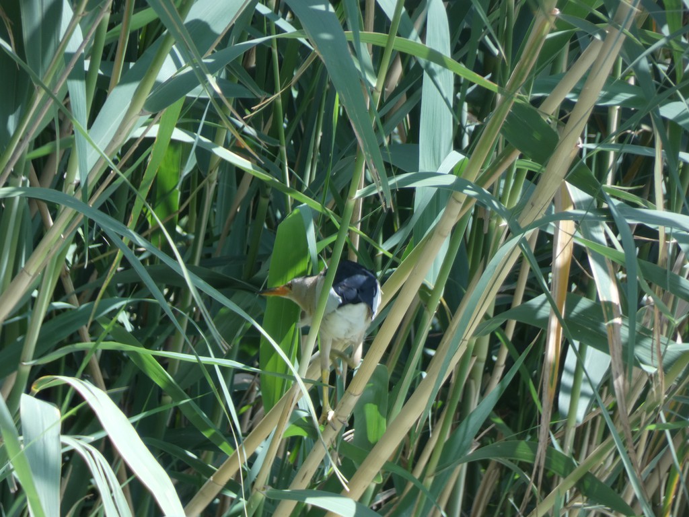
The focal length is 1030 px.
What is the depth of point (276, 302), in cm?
114.2
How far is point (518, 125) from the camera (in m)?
0.98
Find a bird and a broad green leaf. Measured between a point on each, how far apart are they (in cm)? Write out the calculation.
Bird: at (338, 312), depth ≈ 105.4 cm
Broad green leaf: at (282, 307), depth ≈ 114.8 cm
Gap in the image plane ≈ 6.2 cm
Depth gap = 114.8 - 105.4 = 9.4 cm
Distance = sqrt(gap in the image plane^2 + depth gap^2) = sqrt(6.2^2 + 9.4^2) = 11.3 cm
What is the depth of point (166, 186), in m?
1.28
